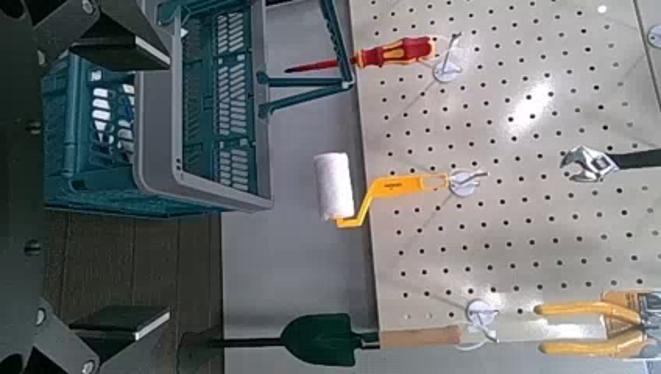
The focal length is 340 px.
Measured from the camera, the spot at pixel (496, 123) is 47.9 cm away.
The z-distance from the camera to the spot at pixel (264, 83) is 43.2 cm.
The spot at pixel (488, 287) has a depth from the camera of 44.8 cm.
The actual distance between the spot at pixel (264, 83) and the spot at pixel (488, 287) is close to 39.9 cm.
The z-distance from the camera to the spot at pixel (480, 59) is 49.8 cm.
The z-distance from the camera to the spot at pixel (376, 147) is 50.9 cm.
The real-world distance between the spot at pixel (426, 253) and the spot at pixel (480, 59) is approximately 29.8 cm.
